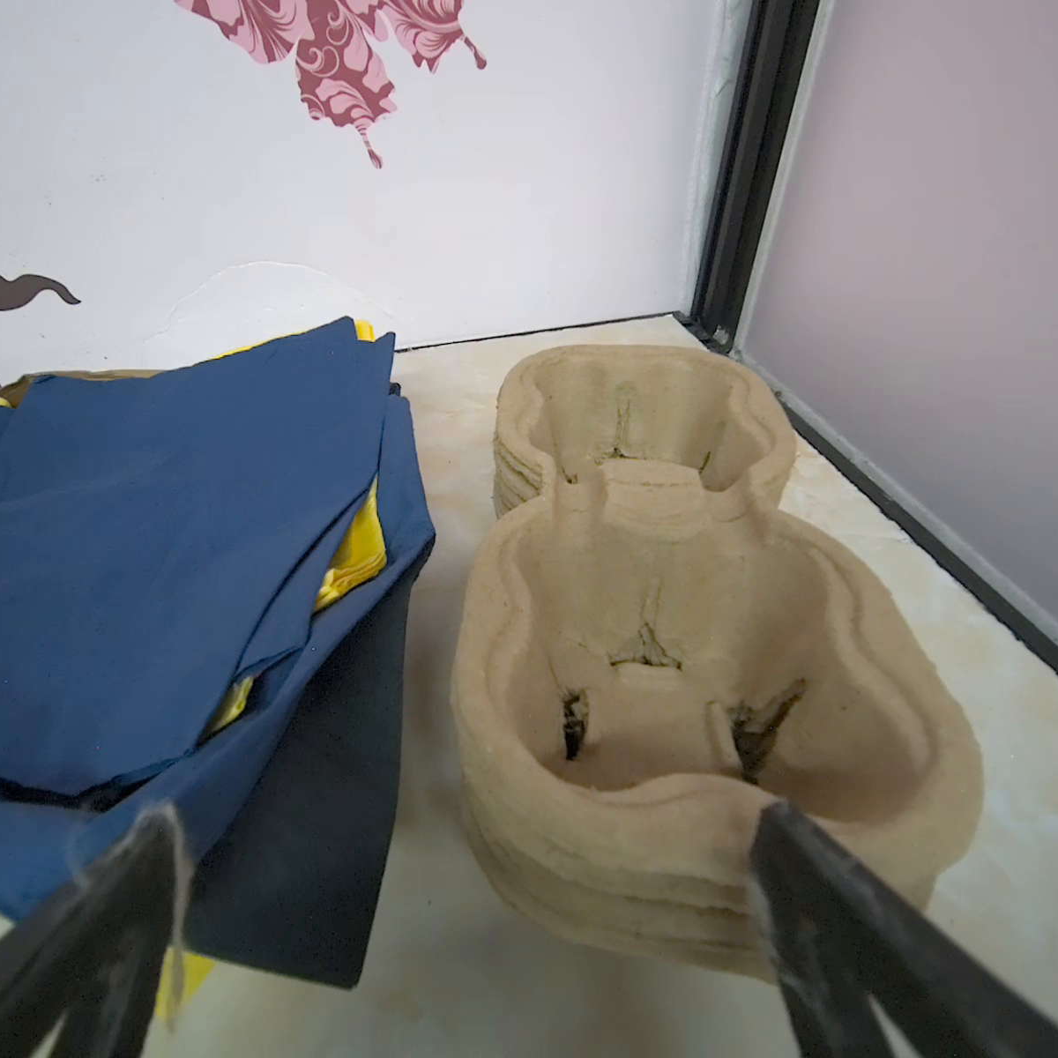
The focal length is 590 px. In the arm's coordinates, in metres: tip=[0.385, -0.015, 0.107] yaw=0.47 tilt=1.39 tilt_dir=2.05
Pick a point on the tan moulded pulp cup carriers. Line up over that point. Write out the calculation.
Tan moulded pulp cup carriers: at (697, 641)
Where the gripper would land: (481, 1031)
Error right in the image ≈ 0.071 m
Error up in the image ≈ 0.076 m
Image right, in the arm's axes = (cos(yaw), sin(yaw)) = (cos(0.47), sin(0.47)) = (0.892, 0.453)
Image up, in the arm's axes = (-sin(yaw), cos(yaw)) = (-0.453, 0.892)
Move = error right · image right + error up · image up = 0.071 · (0.892, 0.453) + 0.076 · (-0.453, 0.892) = (0.029, 0.100) m
Goal = tip + move = (0.385, -0.015) + (0.029, 0.100) = (0.414, 0.085) m
Distance to move = √(0.029² + 0.100²) = 0.104 m
Already lined up (within 0.02 m)? 0.104 ≥ 0.02, so no
